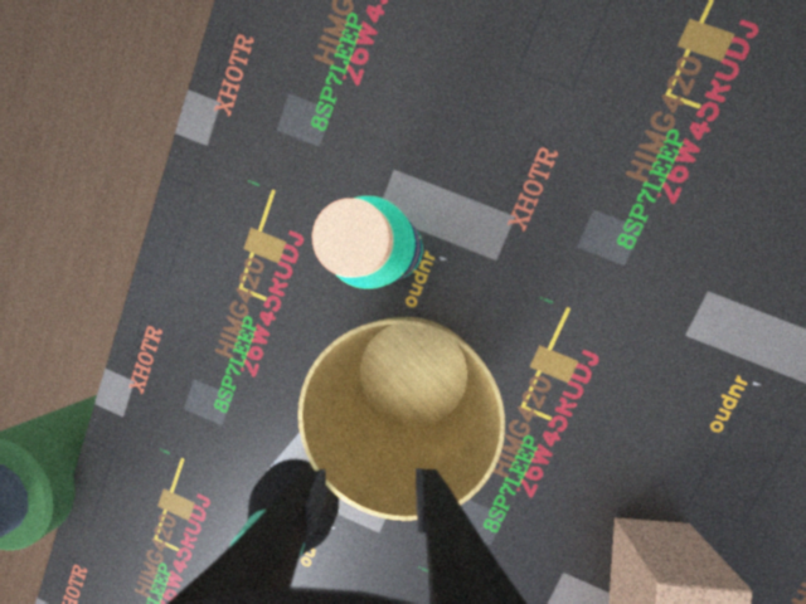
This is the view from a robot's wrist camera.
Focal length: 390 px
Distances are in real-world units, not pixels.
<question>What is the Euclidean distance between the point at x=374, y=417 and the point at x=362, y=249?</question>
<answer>0.15 meters.</answer>
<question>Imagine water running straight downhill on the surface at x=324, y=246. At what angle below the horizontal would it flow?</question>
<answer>0°.</answer>
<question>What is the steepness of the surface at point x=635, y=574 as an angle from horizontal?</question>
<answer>90°.</answer>
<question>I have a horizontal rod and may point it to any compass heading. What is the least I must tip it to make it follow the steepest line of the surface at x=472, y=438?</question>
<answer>82°.</answer>
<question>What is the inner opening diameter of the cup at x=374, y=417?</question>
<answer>0.09 meters.</answer>
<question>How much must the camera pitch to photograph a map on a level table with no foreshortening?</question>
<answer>8°.</answer>
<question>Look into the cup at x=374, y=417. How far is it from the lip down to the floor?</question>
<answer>0.08 meters.</answer>
